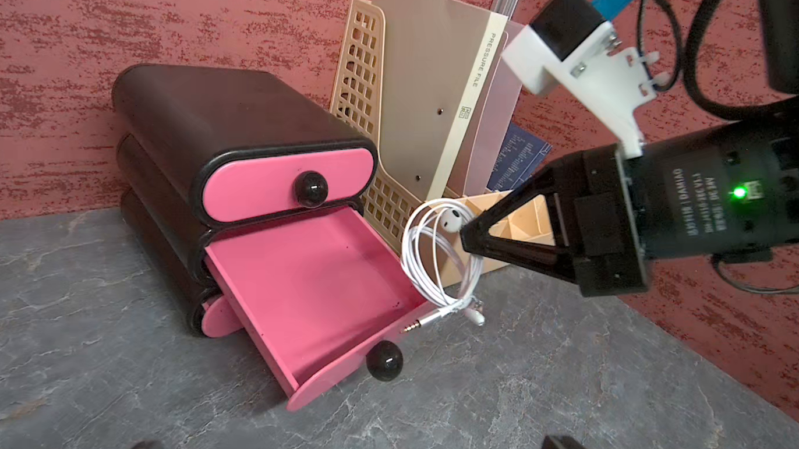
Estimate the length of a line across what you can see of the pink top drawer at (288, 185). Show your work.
Actual span ≈ 4.8 cm
Endpoints: (283, 156), (293, 209)
Span in the image = √((293 - 283)² + (209 - 156)²) = 54 px
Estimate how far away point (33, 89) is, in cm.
42.0
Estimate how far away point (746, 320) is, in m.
0.574
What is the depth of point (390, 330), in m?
0.351
